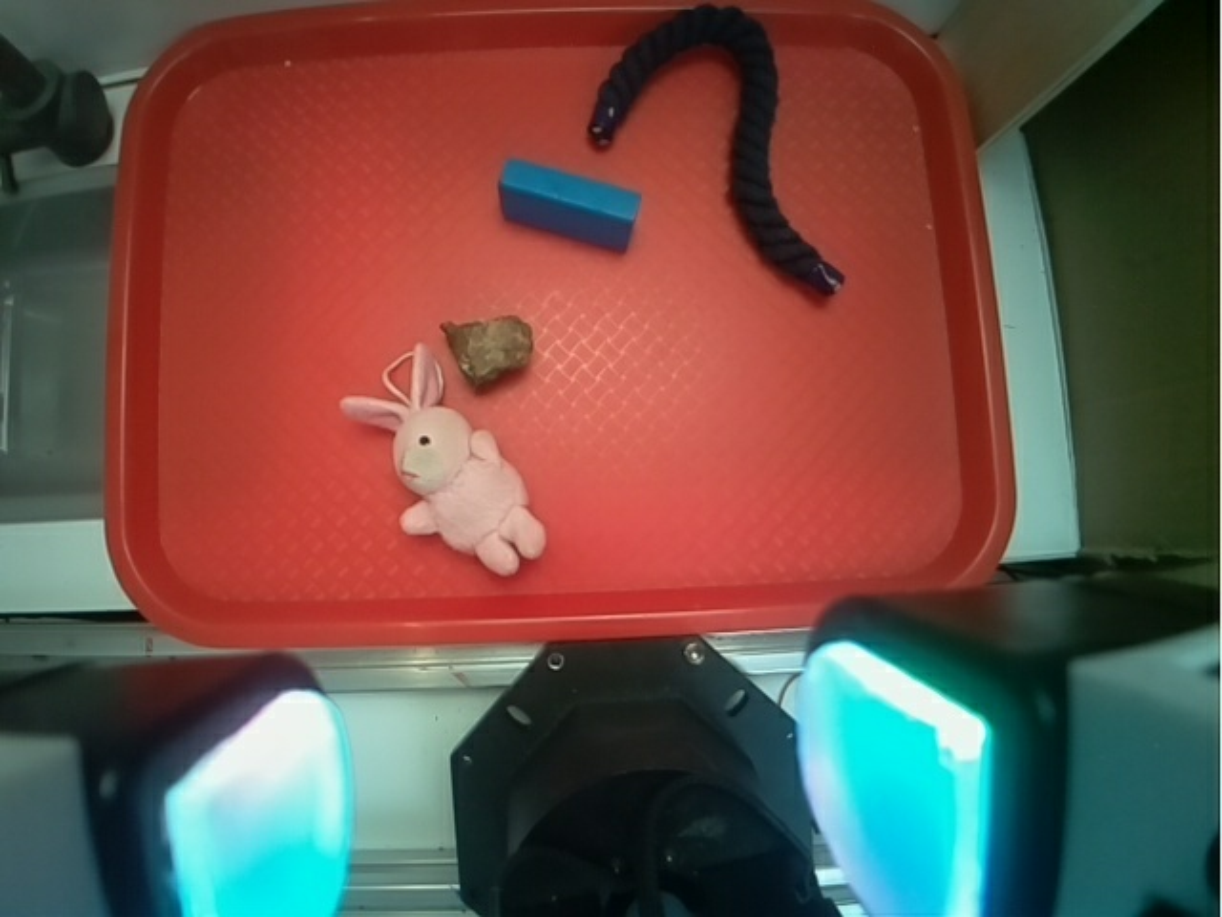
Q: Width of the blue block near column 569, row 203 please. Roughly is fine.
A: Close to 0.03 m.
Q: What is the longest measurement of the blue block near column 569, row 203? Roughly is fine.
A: Around 0.06 m long.
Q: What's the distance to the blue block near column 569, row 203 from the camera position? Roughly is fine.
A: Estimated at 0.26 m.
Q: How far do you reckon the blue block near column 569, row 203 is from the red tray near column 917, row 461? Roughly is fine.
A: Roughly 0.19 m in a straight line.
